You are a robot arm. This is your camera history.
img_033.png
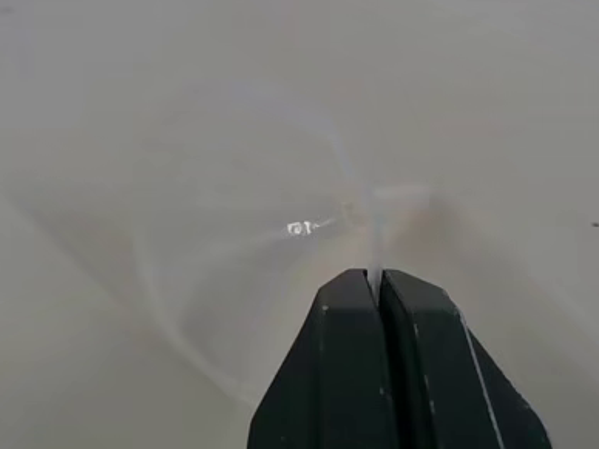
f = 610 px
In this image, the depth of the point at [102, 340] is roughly 139 mm.
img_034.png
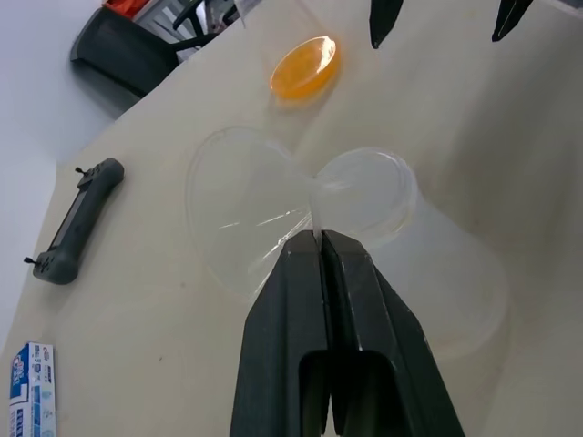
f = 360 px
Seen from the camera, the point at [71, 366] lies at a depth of 452 mm.
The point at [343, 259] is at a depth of 74 mm.
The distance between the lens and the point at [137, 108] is 817 mm.
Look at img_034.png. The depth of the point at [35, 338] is 535 mm.
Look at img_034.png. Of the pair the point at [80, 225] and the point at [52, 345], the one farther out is the point at [80, 225].
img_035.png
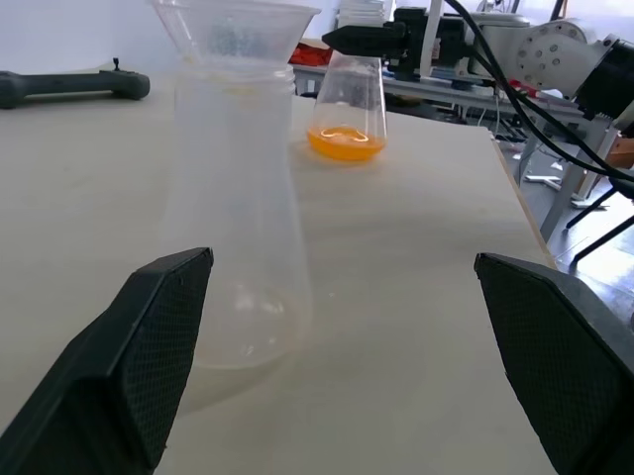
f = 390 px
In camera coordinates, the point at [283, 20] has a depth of 127 mm.
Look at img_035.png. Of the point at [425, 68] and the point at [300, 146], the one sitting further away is the point at [300, 146].
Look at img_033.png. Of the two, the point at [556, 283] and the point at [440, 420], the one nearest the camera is the point at [440, 420].
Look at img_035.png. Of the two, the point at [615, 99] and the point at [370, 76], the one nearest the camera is the point at [615, 99].
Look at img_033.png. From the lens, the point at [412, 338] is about 70 mm away.
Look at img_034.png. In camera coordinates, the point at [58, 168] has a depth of 870 mm.
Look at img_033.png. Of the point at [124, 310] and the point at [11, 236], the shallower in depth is the point at [124, 310].
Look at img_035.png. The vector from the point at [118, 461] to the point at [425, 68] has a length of 372 mm.
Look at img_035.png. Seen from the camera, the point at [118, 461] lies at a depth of 62 mm.
